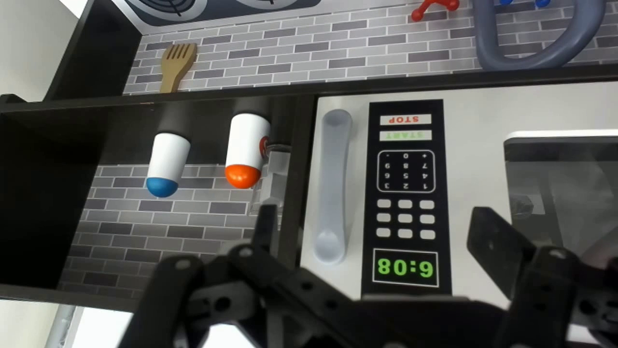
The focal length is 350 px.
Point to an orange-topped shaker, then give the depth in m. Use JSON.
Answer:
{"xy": [247, 145], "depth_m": 0.279}

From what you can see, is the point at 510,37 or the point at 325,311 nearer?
the point at 325,311

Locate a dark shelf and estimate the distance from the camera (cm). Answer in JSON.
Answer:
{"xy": [205, 130], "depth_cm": 32.4}

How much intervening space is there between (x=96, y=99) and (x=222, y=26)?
0.749 ft

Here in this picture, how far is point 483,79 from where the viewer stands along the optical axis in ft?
0.742

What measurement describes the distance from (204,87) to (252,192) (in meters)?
0.167

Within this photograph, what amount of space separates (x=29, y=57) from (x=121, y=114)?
541mm

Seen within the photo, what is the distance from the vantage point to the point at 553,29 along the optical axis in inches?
14.32

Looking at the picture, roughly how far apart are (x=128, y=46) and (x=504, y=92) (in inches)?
18.75

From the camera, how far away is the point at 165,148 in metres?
0.331

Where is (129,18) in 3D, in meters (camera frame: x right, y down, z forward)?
(-0.245, -0.215, 0.484)

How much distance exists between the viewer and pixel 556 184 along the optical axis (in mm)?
310

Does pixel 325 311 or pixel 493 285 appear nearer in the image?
pixel 325 311

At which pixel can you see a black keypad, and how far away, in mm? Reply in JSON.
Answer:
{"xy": [405, 194], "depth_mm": 217}

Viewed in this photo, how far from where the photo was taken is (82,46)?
1.389ft

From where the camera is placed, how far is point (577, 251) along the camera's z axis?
29.9cm

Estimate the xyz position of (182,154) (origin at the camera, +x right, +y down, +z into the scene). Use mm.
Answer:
(-122, -20, 343)

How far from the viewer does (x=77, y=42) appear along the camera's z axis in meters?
0.418

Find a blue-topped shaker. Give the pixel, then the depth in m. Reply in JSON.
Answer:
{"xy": [168, 159], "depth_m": 0.329}

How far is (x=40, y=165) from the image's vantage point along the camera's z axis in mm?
371

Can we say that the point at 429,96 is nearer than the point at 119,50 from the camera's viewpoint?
Yes

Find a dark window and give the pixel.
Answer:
(569,189)
